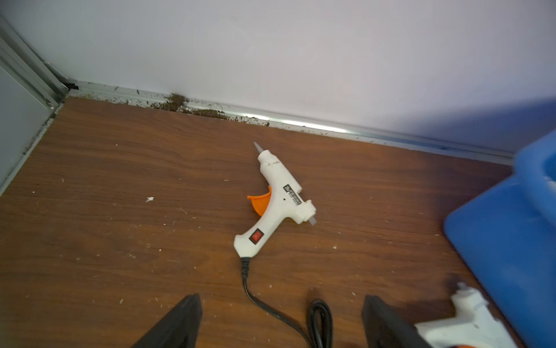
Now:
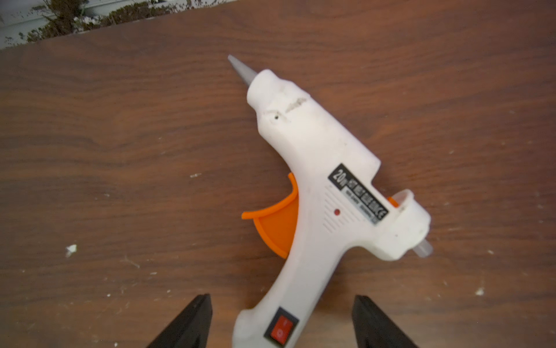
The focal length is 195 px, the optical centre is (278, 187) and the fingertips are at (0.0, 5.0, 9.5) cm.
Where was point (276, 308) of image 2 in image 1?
[255, 228]
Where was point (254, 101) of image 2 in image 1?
[260, 158]
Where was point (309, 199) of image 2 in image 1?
[275, 193]
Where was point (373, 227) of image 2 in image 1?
[296, 206]
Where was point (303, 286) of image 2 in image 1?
[267, 222]
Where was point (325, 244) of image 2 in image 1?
[278, 210]
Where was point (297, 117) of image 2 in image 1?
[275, 166]
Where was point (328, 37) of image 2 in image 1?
[291, 146]
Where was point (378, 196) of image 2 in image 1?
[299, 197]
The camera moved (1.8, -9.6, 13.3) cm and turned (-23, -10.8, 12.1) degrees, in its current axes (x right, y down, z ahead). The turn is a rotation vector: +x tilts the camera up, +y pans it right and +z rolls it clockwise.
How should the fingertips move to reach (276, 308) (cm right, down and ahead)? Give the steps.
Match in image 1: (255, 228)
Lens distortion: small
Without the rotation = (255, 228) rotated by (23, 10.8, -12.1) degrees = (293, 149)
Shift in y = 149 − 308 = -159 px
Pixels from centre = 149 − 187 = -38 px
Depth = (focal length × move down − pixels from centre × move ahead) / shift = (195 × (-9.6) − (-38) × 13.3) / (-159) = (-1872 − (-505.4)) / (-159) = -1366.6 / (-159) = 8.6 cm
Right of the camera ≈ -0.1 cm
Down from the camera ≈ 4.9 cm
Offset = (right, down, depth) − fingertips = (-0.1, 4.9, 8.6) − (0.0, 5.0, 9.5) = (-0.1, -0.1, -0.9) cm
Between the fingers? yes
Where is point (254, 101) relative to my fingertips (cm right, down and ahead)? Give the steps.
Match in image 1: (260, 158)
Lens distortion: small
Without the rotation = (260, 158) rotated by (23, 10.8, -12.1) degrees = (281, 70)
Shift in y = 70 − 101 = -31 px
Pixels from centre = 70 − 187 = -117 px
Depth = (focal length × move down − pixels from centre × move ahead) / shift = (195 × (-9.6) − (-117) × 13.3) / (-31) = (-1872 − (-1556.1)) / (-31) = -315.9 / (-31) = 10.2 cm
Right of the camera ≈ -1.2 cm
Down from the camera ≈ -4.3 cm
Offset = (right, down, depth) − fingertips = (-1.2, -4.3, 10.2) − (0.0, 5.0, 9.5) = (-1.2, -9.3, 0.7) cm
Between the fingers? no
